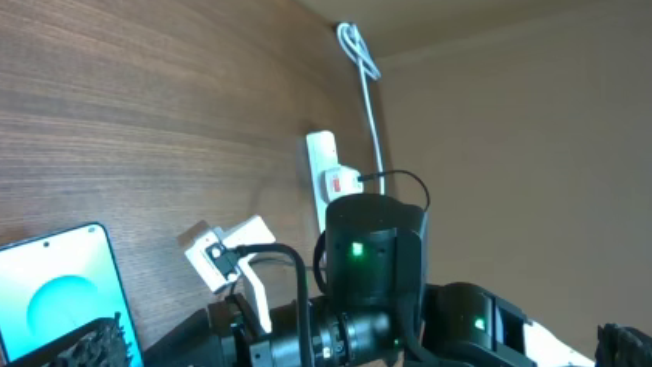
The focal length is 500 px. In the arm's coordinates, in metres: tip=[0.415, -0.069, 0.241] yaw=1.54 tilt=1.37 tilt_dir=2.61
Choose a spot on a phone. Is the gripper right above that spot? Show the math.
Phone: at (48, 276)
Going straight down, the gripper lands: left of the image
Gap right in the image ≈ 0.098 m
Gap up in the image ≈ 0.085 m
Image right, in the arm's axes = (cos(yaw), sin(yaw)) = (cos(1.54), sin(1.54)) = (0.031, 1.000)
Image up, in the arm's axes = (-sin(yaw), cos(yaw)) = (-1.000, 0.031)
Move = gap right × image right + gap up × image up = 0.098 × (0.031, 1.000) + 0.085 × (-1.000, 0.031) = (-0.082, 0.101) m
New position = tip + move = (0.415, -0.069) + (-0.082, 0.101) = (0.333, 0.032) m
Distance to move = √((-0.082)² + 0.101²) = 0.130 m
Lined up (within 0.02 m)? 0.130 ≥ 0.02, so no
